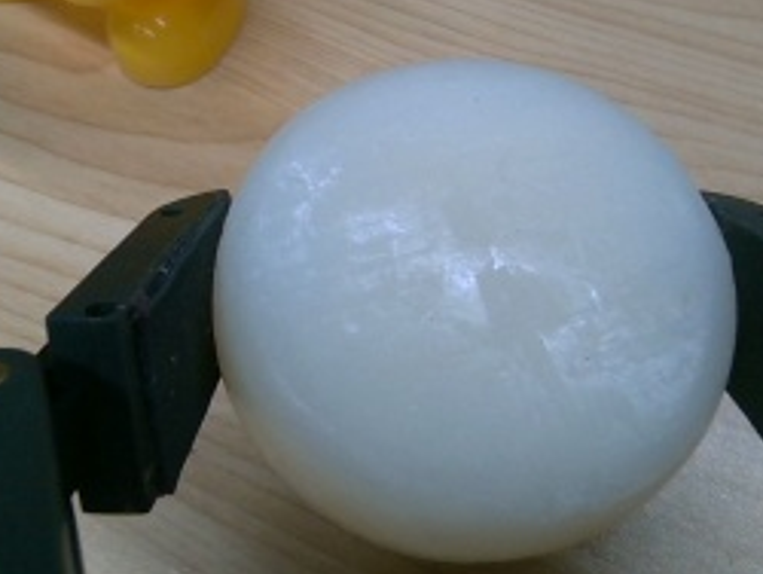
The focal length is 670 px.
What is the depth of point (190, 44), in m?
0.161
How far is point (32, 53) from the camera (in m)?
0.174
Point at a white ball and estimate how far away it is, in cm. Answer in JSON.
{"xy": [474, 309], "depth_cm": 7.1}
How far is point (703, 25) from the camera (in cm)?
18.4
